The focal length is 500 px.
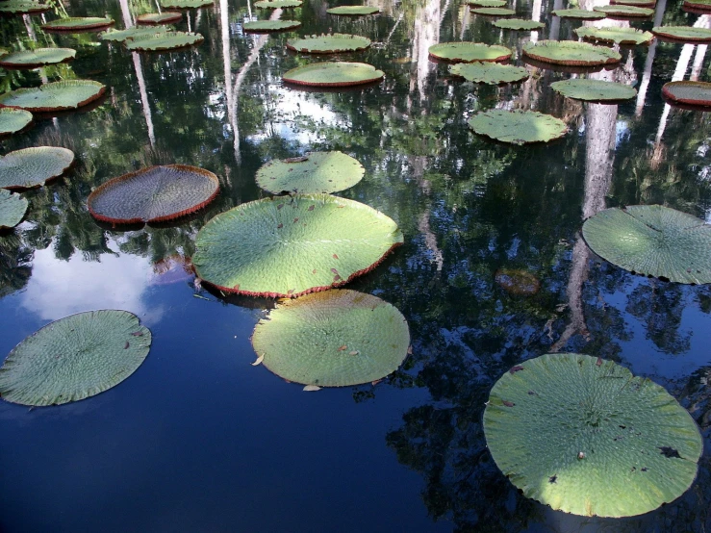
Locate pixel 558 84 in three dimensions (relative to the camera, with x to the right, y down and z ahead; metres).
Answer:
(2.14, -1.92, 5.22)

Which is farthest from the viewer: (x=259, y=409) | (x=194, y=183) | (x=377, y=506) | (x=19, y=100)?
(x=19, y=100)

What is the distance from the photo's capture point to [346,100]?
5113 millimetres

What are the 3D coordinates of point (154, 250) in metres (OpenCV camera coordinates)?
(-1.19, -0.09, 2.94)

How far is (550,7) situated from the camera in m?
9.16

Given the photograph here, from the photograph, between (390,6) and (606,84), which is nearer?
(606,84)

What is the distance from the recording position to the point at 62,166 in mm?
3768

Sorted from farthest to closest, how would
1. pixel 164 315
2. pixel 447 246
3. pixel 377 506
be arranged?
pixel 447 246 → pixel 164 315 → pixel 377 506

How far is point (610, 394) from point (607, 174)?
2249 mm

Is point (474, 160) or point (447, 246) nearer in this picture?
point (447, 246)

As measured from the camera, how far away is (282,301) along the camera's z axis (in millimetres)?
2459

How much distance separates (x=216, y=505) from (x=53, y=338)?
1144 mm

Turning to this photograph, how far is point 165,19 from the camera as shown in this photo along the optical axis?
8.34 m

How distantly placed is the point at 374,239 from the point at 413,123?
2142 millimetres

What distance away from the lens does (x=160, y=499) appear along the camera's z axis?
1.70m

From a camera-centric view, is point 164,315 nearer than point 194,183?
Yes

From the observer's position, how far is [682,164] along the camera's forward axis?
149 inches

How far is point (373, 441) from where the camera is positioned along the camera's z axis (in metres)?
1.88

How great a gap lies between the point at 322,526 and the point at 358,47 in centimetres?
627

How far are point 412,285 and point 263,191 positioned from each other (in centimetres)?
141

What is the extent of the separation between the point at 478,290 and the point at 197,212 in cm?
187

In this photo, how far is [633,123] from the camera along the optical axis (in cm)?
443

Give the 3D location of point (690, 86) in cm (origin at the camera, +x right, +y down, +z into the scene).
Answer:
(347, -187, 514)
